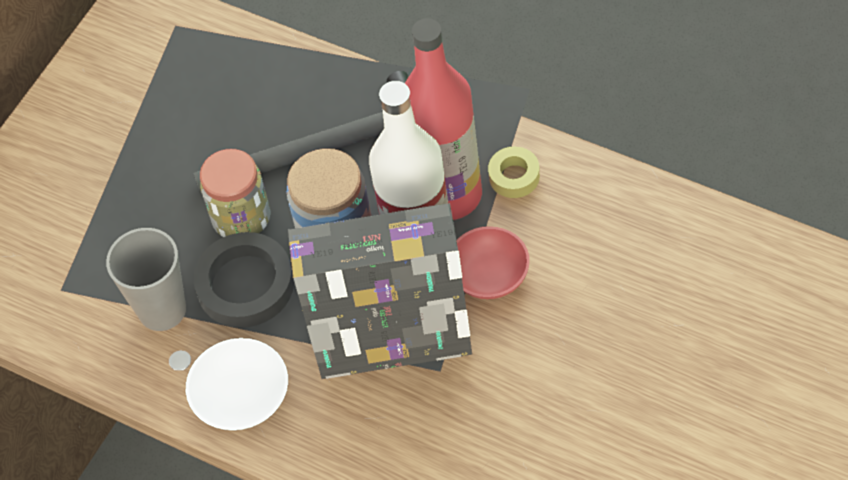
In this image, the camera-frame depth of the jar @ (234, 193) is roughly 2.23 m.
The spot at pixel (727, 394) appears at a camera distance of 2.15 m.
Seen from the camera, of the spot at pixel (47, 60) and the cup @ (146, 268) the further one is the spot at pixel (47, 60).
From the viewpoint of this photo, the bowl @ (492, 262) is 2.26 m away.
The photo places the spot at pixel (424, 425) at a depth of 2.16 m.
